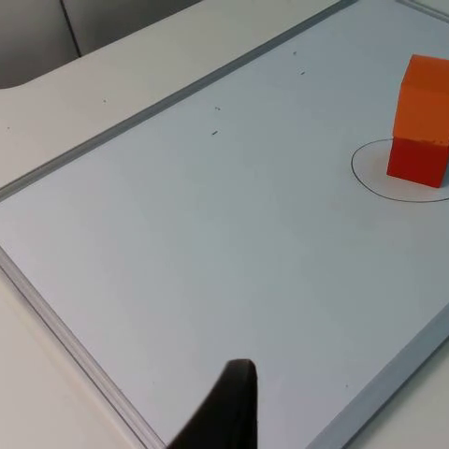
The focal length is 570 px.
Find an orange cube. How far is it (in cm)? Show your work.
Position in the image: (431, 98)
Endpoints: (423, 142), (438, 59)
Size in pixels = √((438 - 423)² + (142 - 59)²) = 84 px
Real size ≈ 6.8 cm
Depth = focal length · real size / size in pixels = 570 · 6.8 / 84 = 46.1 cm
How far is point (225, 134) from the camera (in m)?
0.593
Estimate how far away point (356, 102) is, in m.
0.618
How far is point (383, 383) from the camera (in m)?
0.406
